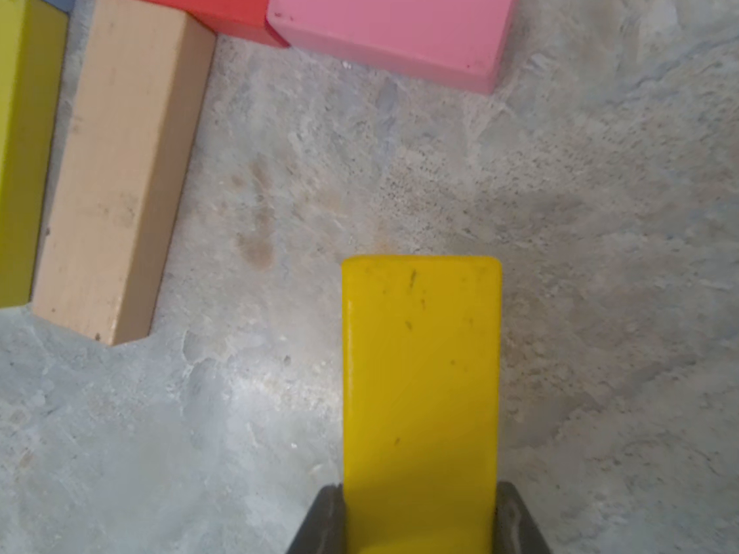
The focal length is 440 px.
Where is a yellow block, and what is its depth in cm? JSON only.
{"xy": [421, 316], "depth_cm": 8.0}
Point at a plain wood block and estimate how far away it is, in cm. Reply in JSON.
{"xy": [151, 48], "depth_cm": 12.2}
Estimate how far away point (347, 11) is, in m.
0.111
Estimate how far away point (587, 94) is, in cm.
11.5
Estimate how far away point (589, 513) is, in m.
0.117
